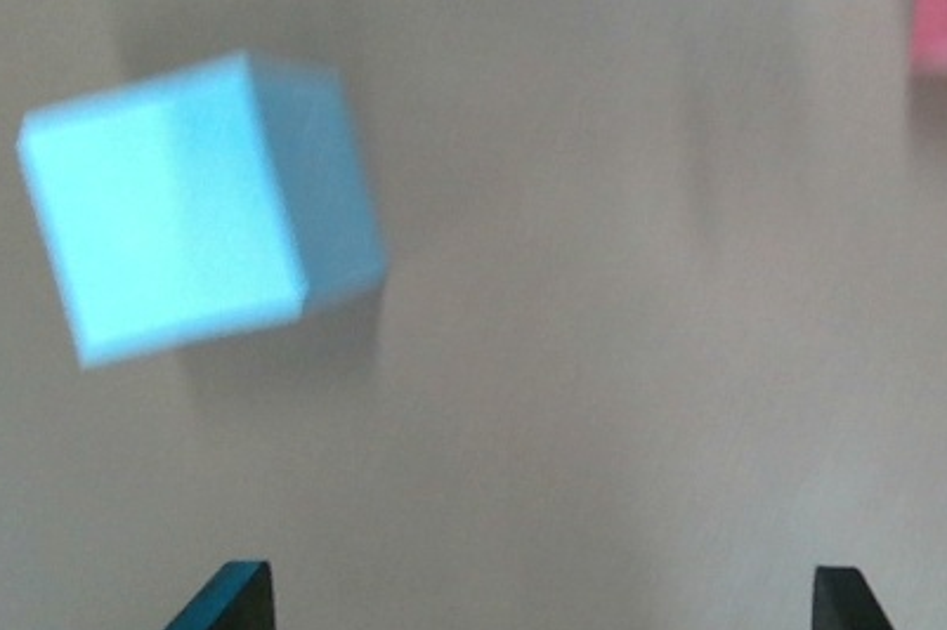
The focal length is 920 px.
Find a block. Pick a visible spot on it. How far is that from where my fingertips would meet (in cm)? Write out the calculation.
Where the fingertips would meet: at (542, 617), depth ≈ 16.4 cm
Block: at (201, 201), depth ≈ 21.8 cm
Ahead = object depth - fingertip depth = 21.8 - 16.4 = 5.4 cm
Right of the fingertips ≈ -8.5 cm
Down from the fingertips ≈ -7.9 cm
Total distance = √(ahead² + right² + down²) = √(5.4² + (-8.5)² + (-7.9)²) = 12.8 cm
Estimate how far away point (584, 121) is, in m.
0.267
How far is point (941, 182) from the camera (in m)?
0.260
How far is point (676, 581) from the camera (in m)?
0.282
